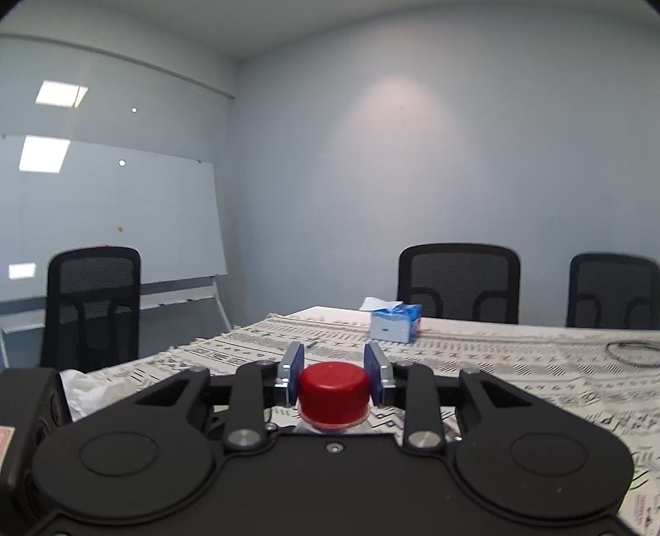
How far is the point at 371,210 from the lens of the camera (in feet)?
5.895

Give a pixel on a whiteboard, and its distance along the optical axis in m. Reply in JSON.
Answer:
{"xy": [111, 214], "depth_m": 1.429}

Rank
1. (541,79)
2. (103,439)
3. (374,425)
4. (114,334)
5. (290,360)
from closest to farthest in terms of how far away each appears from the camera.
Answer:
(103,439) → (290,360) → (374,425) → (114,334) → (541,79)

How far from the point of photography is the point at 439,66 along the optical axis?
1503 mm

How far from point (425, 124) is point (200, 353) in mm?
1674

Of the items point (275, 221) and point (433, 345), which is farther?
point (275, 221)

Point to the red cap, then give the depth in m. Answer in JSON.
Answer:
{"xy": [333, 388], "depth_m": 0.110}

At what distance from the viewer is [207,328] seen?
2.071 meters

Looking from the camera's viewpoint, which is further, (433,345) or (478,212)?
(478,212)

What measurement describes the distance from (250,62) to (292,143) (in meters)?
1.129

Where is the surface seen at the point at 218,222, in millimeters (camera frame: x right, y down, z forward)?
(-847, -427, 2126)

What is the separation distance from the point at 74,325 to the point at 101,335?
0.403 ft

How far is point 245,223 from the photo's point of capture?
2259mm

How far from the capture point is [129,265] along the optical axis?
77.4cm

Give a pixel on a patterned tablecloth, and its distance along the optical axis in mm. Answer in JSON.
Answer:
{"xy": [495, 363], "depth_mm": 545}

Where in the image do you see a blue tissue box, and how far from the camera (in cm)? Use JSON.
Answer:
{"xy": [395, 324], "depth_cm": 71.2}

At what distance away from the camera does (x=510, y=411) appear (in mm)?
62

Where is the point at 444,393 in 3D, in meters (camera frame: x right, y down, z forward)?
(0.035, 0.036, 0.091)

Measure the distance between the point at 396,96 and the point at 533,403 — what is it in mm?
2019

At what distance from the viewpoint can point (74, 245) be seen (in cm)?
121.3

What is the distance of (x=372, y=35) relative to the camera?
5.519ft
